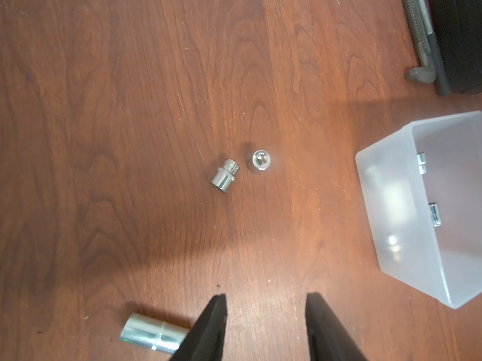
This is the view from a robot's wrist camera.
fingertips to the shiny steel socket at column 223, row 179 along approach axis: 9.0 cm
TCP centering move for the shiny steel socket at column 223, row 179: left: 3.8 cm; up: 1.6 cm
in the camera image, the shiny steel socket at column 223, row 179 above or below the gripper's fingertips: above
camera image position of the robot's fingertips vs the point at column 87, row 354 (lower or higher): higher
